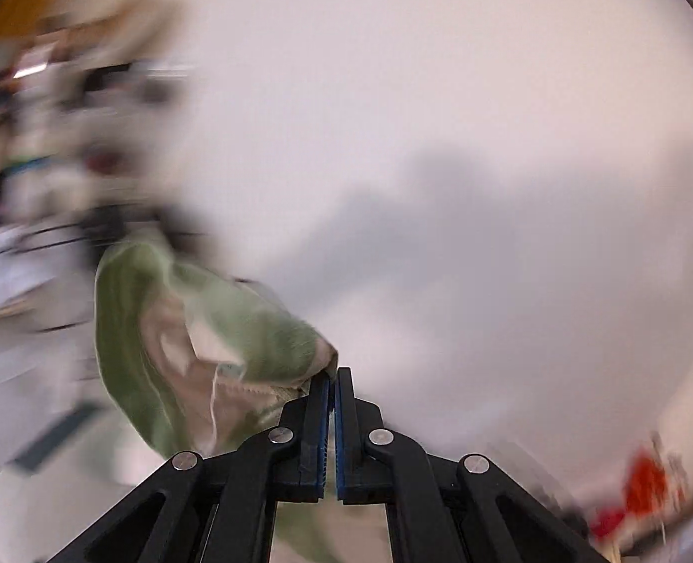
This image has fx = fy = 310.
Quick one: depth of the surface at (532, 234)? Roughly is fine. From the look of it, the surface at (532, 234) is 38 centimeters from the camera.
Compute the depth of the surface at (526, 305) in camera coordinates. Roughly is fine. The surface at (526, 305) sits 44 centimeters from the camera.
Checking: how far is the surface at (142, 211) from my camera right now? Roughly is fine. Measured from the camera, the surface at (142, 211) is 45 centimeters away.
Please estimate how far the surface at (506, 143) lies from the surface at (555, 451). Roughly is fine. The surface at (555, 451) lies at a distance from the surface at (506, 143) of about 64 centimeters.
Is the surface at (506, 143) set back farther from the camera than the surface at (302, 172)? No.
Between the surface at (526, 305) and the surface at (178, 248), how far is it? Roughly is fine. Between the surface at (178, 248) and the surface at (526, 305), the distance is 61 centimeters.
